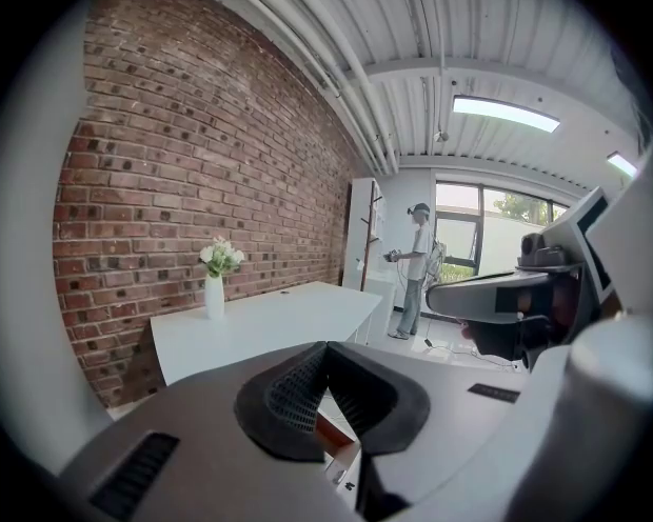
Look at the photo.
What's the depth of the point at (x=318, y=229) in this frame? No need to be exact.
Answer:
1.38 meters
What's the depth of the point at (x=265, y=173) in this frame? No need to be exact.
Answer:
0.82 meters
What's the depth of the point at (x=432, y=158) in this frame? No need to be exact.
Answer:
2.20 meters
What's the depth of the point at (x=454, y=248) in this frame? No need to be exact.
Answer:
2.46 meters
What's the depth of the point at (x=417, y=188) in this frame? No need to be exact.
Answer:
2.47 meters
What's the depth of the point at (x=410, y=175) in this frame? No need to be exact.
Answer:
2.50 meters
